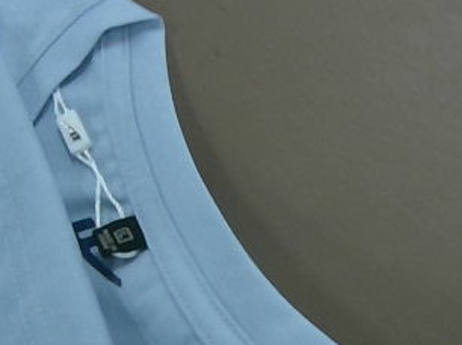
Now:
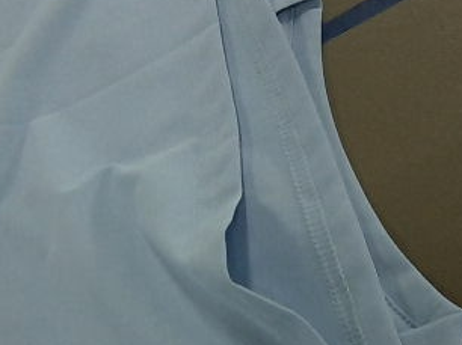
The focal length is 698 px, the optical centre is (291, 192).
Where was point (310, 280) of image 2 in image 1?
out of view
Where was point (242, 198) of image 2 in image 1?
out of view
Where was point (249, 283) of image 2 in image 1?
out of view
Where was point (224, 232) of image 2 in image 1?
out of view
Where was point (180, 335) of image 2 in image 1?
out of view
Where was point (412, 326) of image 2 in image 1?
out of view
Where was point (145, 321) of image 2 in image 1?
out of view
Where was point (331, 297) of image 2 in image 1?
out of view
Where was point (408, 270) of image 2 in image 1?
out of view
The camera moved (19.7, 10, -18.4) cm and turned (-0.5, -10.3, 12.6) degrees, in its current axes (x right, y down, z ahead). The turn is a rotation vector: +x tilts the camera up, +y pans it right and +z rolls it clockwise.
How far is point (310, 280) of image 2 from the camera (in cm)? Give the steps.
Match in image 1: out of view, so can't triangulate
Estimated depth ≈ 27.7 cm
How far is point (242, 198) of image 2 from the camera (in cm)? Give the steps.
Match in image 1: out of view, so can't triangulate
Estimated depth ≈ 30.3 cm
